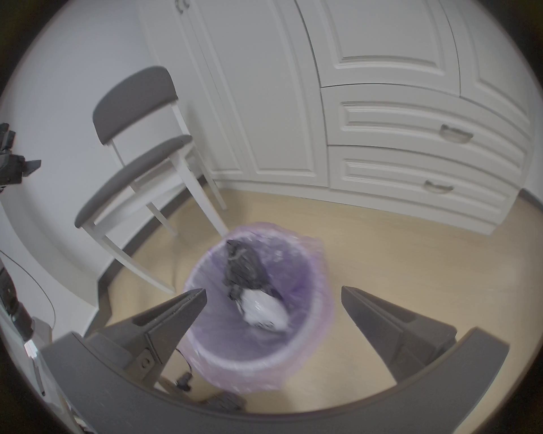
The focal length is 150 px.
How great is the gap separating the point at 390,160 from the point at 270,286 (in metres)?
0.497

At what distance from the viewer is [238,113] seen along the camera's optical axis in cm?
51.1

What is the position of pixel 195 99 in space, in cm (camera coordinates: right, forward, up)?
(-36.6, 53.3, 56.5)

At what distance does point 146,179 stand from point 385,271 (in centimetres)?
66.7

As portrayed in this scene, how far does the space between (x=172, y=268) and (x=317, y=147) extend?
0.793m

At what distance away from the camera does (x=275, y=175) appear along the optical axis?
0.667m

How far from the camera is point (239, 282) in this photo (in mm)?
260

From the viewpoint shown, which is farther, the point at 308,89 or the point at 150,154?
the point at 308,89

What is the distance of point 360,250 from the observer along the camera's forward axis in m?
0.430

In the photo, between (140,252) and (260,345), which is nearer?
(260,345)

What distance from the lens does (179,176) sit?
0.289 meters

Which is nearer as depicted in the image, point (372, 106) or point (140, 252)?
point (372, 106)

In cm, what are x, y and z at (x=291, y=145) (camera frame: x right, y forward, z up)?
(7.6, 51.4, 27.1)

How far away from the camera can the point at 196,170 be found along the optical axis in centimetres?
106.4

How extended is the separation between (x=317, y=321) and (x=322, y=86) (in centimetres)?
52.9

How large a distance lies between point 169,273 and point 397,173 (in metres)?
0.982

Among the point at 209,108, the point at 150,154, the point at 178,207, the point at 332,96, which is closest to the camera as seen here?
the point at 150,154

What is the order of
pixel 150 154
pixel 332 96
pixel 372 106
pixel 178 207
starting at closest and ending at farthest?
pixel 150 154, pixel 372 106, pixel 332 96, pixel 178 207

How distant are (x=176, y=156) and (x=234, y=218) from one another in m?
0.483

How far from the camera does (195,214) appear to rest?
0.852 meters

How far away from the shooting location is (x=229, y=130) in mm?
597

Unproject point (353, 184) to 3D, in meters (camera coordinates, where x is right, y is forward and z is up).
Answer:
(0.308, 0.498, 0.121)

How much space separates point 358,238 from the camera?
1.516ft
